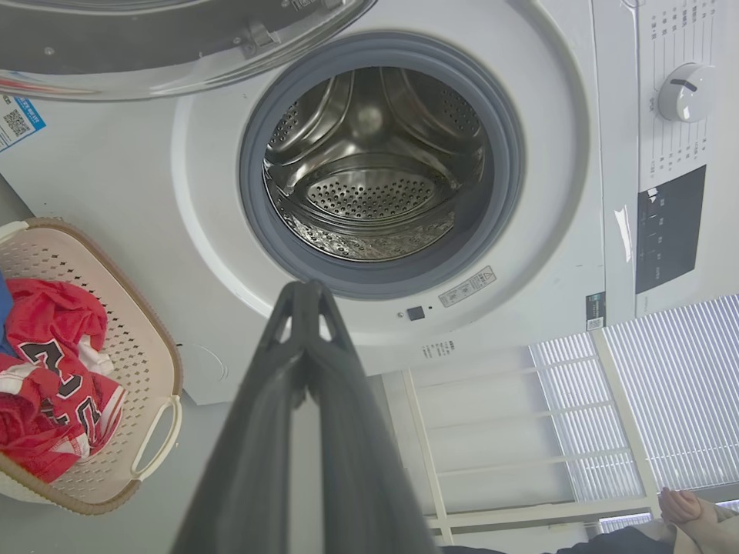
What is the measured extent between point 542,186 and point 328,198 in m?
0.490

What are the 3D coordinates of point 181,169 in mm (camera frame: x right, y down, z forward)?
(-235, -134, 442)

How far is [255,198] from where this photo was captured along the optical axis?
0.473m

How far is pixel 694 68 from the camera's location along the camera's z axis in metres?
0.383

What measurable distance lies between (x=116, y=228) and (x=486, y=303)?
1.736 ft

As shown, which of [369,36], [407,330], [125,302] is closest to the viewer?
[369,36]

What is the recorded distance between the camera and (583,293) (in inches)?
20.94

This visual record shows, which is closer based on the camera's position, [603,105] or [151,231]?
[603,105]

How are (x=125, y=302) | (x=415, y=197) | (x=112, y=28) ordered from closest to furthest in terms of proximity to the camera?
(x=112, y=28) → (x=125, y=302) → (x=415, y=197)

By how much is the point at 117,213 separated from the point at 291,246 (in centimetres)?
23.9

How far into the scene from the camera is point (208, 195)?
0.469 m

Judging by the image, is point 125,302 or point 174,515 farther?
point 174,515

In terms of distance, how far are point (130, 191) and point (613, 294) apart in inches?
25.62

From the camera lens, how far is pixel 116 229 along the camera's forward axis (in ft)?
1.569

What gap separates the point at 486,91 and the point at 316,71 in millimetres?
180

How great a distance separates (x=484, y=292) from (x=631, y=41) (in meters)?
0.318

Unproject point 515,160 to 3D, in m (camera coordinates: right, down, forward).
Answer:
(0.162, -0.131, 0.439)

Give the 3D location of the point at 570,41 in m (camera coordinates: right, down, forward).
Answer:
(0.188, -0.220, 0.362)

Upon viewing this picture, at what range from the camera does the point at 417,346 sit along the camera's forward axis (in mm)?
592

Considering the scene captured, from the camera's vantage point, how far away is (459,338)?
57.9 centimetres

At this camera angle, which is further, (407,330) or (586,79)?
(407,330)

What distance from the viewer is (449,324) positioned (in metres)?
0.580

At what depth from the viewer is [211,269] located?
0.512 meters
